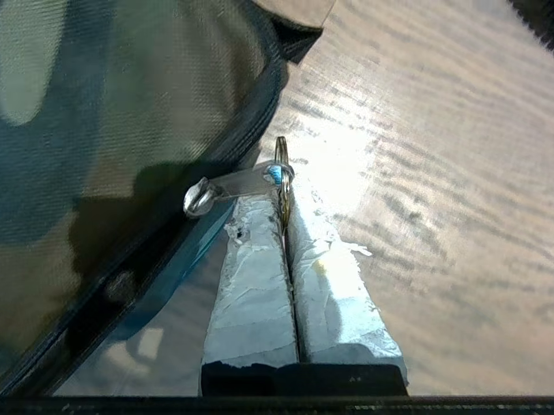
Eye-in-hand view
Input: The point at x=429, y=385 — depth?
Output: Approximately 29.9 cm.
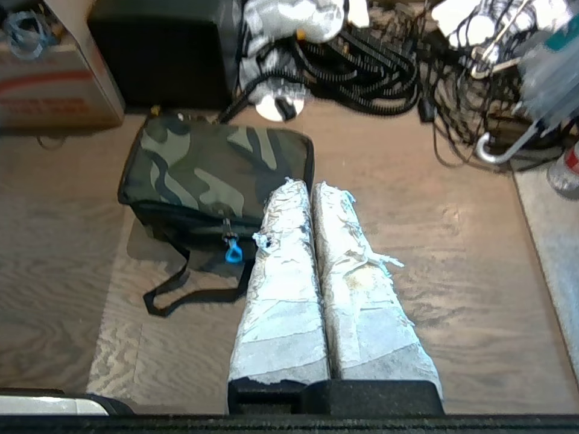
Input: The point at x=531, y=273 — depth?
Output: Approximately 75.5 cm.
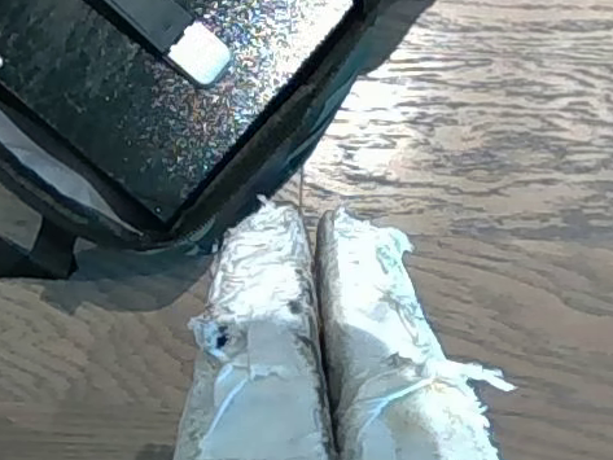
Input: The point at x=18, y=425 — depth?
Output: Approximately 57.5 cm.
